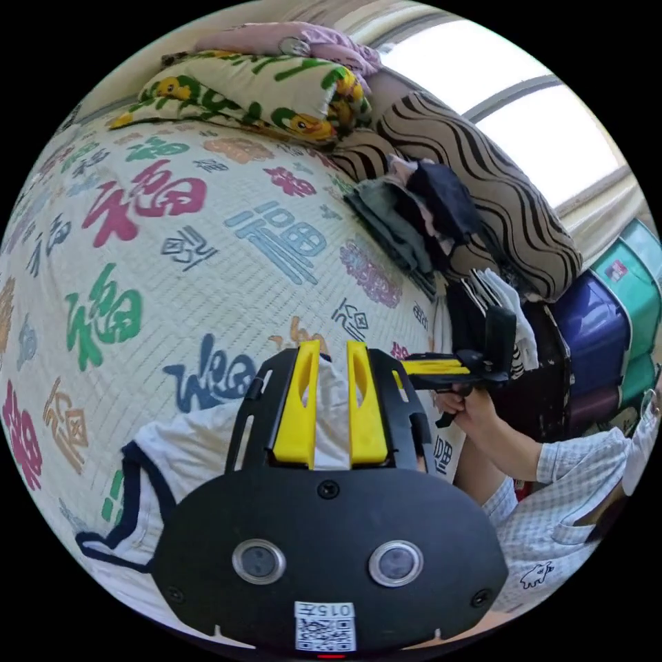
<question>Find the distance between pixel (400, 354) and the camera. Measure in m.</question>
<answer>0.386 metres</answer>
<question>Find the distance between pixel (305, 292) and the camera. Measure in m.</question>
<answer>0.303 metres</answer>
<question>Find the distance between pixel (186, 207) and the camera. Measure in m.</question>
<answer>0.224 metres</answer>
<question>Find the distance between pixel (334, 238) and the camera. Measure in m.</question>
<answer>0.406 metres</answer>
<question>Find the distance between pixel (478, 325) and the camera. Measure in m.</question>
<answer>0.391 metres</answer>
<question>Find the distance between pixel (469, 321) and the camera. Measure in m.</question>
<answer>0.426 metres</answer>
